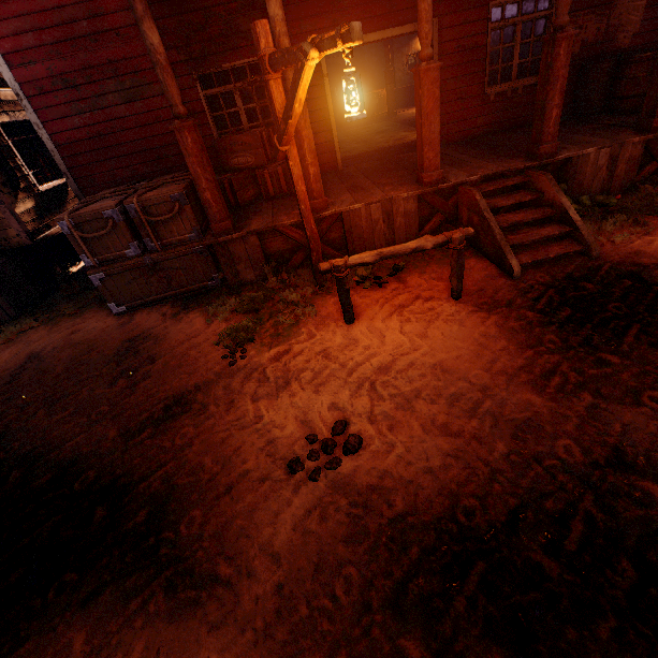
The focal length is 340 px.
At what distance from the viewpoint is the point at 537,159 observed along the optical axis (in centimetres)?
578

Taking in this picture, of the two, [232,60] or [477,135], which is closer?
[232,60]

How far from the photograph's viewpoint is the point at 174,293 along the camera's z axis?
6363 millimetres

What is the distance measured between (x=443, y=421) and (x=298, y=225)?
4204mm

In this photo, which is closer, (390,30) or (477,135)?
(390,30)

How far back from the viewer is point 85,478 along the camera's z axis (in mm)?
3479

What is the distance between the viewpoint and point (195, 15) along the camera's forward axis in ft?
20.5

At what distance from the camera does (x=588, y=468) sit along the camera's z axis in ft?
8.56

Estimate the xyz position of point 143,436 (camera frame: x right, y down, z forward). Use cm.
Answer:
(-201, 116, 375)

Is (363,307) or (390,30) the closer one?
(363,307)

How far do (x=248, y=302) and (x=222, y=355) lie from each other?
1.19 m

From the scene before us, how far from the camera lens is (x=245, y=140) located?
6507mm

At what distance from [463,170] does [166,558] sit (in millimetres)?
6785

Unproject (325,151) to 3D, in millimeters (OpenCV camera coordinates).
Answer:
(-72, -4051, 7802)

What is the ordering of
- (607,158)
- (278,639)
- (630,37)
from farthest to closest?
(630,37) → (607,158) → (278,639)

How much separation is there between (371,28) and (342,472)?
318 inches

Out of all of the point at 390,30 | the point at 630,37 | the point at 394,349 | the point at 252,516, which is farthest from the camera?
the point at 630,37

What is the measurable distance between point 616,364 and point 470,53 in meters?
7.24

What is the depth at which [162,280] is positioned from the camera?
6210 millimetres

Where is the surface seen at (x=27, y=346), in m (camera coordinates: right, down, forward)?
(-5.28, 0.30, 6.06)

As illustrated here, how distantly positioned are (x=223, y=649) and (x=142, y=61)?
8.81m

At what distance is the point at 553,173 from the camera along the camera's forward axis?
6.11m

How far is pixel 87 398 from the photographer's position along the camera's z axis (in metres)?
4.53
